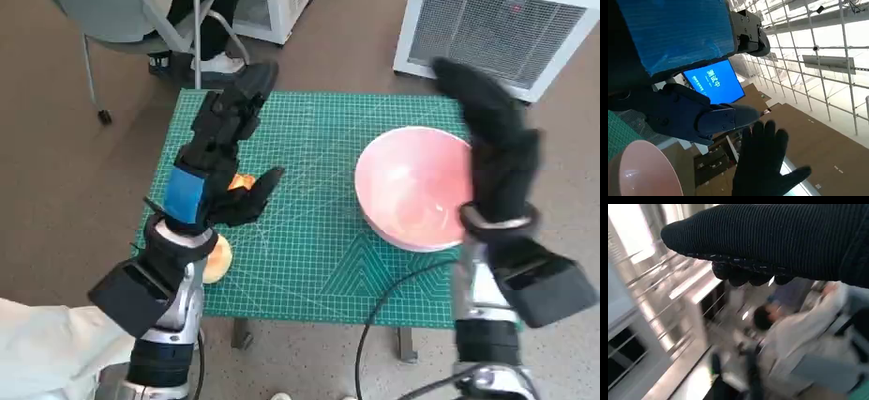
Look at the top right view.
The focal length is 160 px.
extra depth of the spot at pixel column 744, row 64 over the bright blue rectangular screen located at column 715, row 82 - 4.2m
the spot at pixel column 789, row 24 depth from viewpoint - 3.4m
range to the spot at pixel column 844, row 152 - 2.4m
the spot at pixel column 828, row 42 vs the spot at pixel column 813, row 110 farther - The spot at pixel column 813, row 110
